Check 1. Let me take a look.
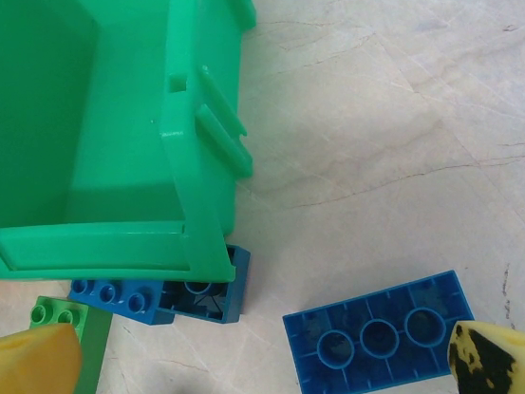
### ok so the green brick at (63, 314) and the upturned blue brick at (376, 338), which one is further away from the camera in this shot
The green brick

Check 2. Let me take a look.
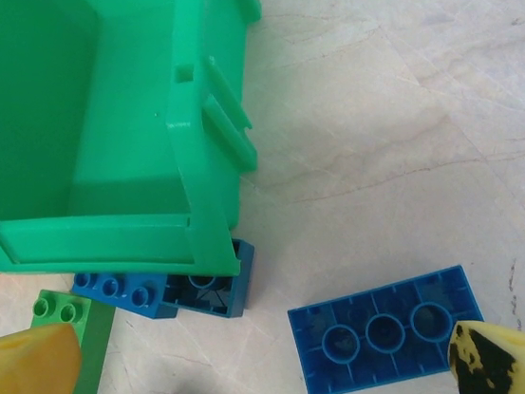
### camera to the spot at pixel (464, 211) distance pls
6 inches

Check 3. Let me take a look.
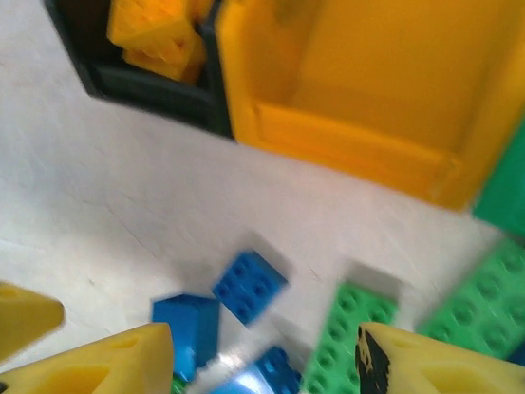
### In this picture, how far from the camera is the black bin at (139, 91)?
9 inches

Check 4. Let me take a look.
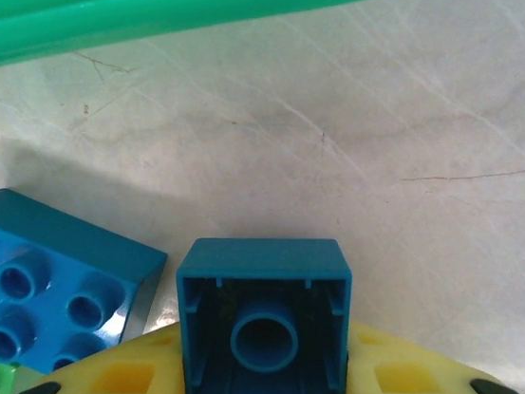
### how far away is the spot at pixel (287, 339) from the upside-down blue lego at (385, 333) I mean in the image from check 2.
2 inches

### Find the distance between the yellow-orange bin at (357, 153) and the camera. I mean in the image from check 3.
7 inches

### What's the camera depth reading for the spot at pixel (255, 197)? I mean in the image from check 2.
7 inches

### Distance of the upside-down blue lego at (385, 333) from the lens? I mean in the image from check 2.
5 inches

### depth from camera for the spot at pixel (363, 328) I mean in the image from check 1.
5 inches

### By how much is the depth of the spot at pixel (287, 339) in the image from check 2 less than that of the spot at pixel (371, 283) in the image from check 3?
2 inches

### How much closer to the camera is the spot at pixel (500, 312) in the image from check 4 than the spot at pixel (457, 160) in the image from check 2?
3 inches

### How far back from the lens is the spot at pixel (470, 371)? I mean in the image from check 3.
3 inches

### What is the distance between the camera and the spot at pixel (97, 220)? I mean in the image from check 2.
6 inches

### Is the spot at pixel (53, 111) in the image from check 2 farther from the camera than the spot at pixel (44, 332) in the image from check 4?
Yes

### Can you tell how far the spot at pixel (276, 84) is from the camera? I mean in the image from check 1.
8 inches

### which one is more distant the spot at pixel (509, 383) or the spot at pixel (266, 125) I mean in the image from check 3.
The spot at pixel (266, 125)

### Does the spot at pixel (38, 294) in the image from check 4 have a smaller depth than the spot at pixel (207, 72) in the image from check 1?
Yes

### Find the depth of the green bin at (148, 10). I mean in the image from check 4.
3 inches

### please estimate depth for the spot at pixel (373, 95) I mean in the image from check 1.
7 inches

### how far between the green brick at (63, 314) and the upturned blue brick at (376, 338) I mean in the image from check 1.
6 inches

